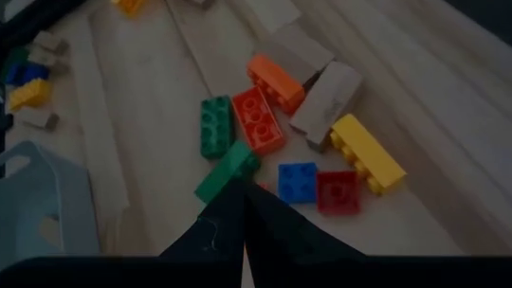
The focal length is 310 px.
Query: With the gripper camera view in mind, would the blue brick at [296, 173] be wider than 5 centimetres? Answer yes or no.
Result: No.
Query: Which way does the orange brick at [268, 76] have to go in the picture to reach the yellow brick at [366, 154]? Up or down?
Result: down
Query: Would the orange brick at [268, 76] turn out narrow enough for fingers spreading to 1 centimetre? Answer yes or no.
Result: No.
